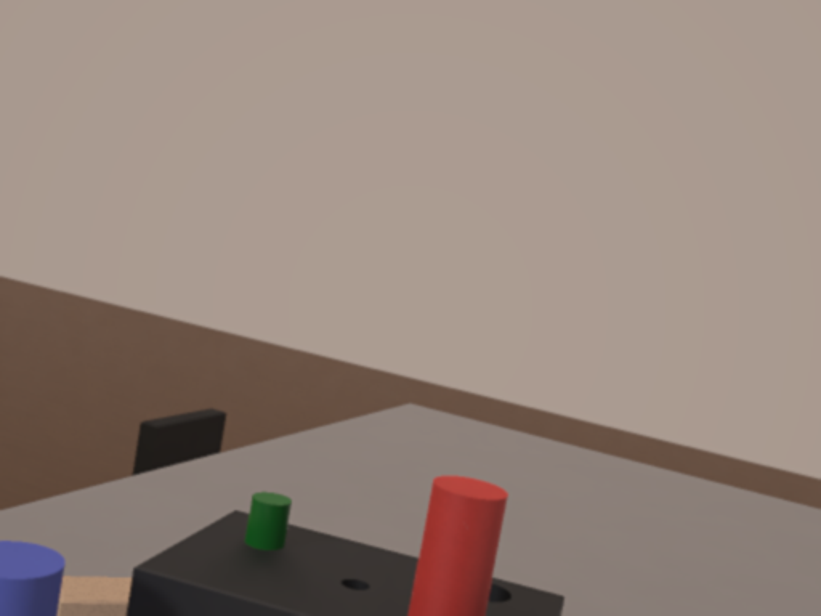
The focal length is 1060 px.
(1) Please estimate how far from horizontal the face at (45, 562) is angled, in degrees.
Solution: Approx. 0 deg.
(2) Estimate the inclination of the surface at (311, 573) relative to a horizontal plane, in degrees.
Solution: Approx. 0 deg.
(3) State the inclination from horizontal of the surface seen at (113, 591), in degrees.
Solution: Approx. 0 deg.
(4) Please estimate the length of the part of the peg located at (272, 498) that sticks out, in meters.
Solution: Approx. 0.012 metres.
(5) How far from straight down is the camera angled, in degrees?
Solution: Approx. 85 deg.
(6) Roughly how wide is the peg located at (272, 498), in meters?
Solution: Approx. 0.010 metres.
